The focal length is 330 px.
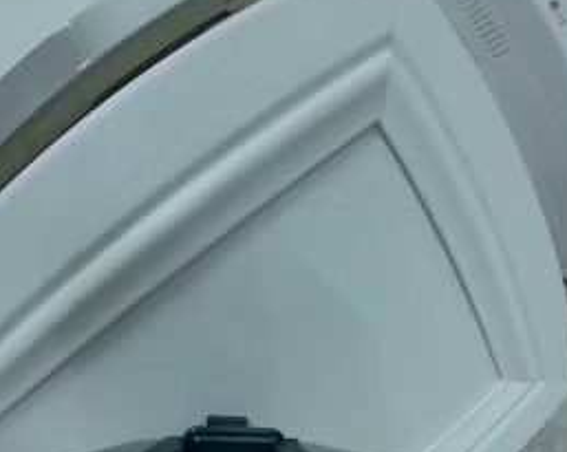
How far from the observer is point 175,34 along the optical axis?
0.885 feet

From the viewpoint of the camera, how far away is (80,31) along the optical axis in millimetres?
220

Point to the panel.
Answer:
(268, 274)

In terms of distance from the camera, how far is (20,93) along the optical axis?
0.687 feet

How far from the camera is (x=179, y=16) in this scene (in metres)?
0.253

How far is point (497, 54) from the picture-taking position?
0.566m
